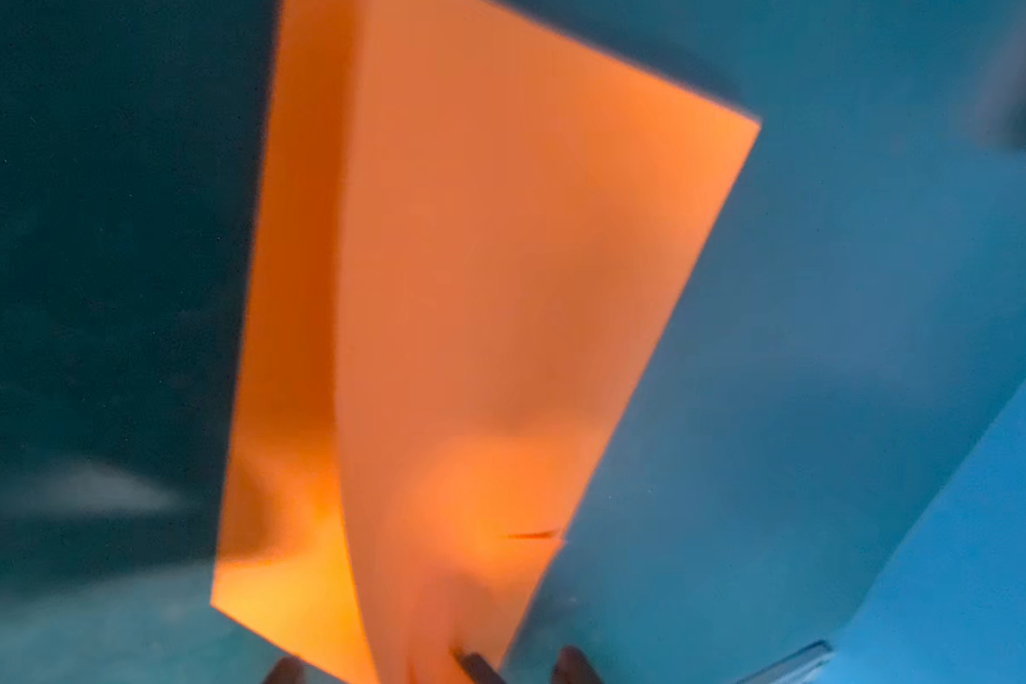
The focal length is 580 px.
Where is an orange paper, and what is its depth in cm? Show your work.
Location: (497, 180)
Endpoints: (265, 636), (534, 22)
Apparent size = √((534 − 265)² + (636 − 22)²) = 670 px
True size ≈ 12.0 cm
Depth = focal length × true size ÷ apparent size = 580 × 12.0 ÷ 670 = 10.4 cm
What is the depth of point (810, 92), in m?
0.132
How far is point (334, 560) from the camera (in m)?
0.120
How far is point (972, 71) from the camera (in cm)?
16.9
